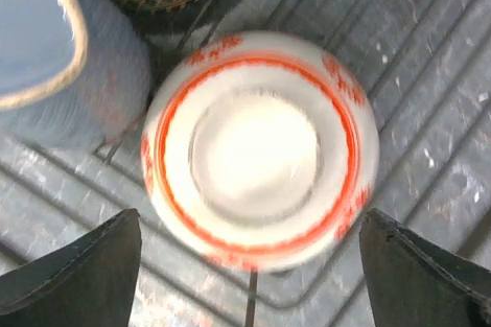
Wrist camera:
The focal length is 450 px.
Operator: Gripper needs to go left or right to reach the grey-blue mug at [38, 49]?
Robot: left
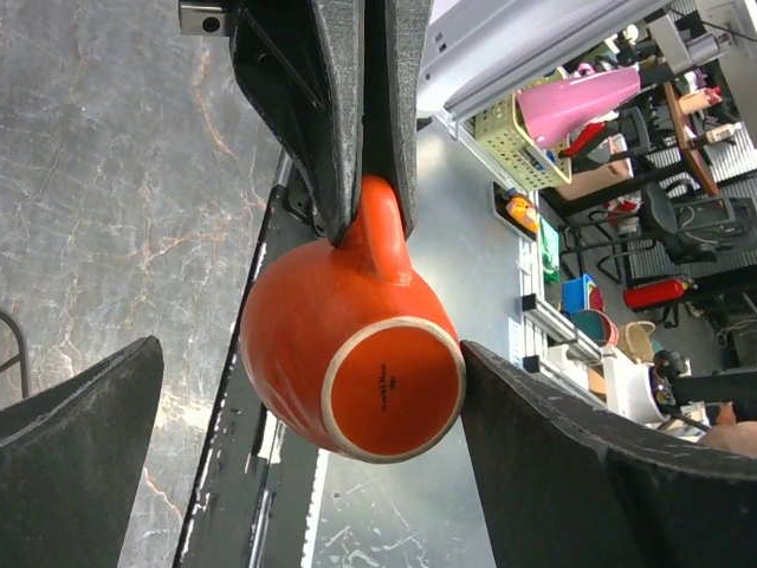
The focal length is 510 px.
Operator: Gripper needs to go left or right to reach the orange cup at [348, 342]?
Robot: right
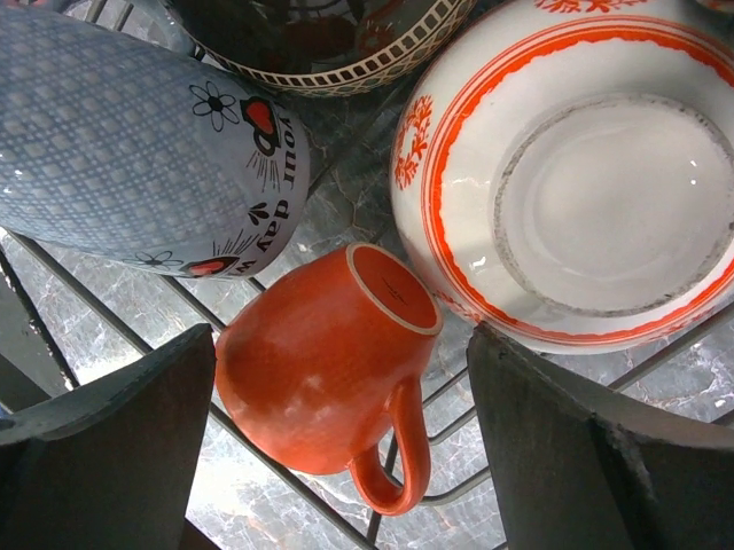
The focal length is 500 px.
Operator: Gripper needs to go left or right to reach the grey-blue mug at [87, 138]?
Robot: left
